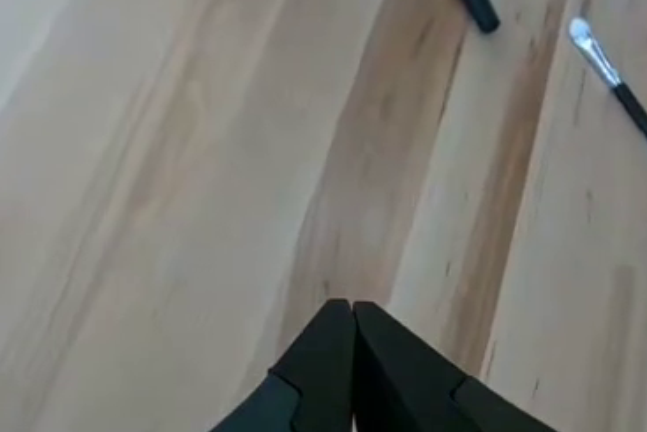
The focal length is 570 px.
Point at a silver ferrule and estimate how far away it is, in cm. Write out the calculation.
Location: (582, 39)
Opposite edges: (573, 21), (614, 87)
Apparent size = √((614 − 573)² + (87 − 21)²) = 78 px
Real size ≈ 3.9 cm
Distance from the camera = focal length × real size / apparent size = 570 × 3.9 / 78 = 28.5 cm
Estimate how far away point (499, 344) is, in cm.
23.2
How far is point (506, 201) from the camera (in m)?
0.252
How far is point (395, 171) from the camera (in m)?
0.250
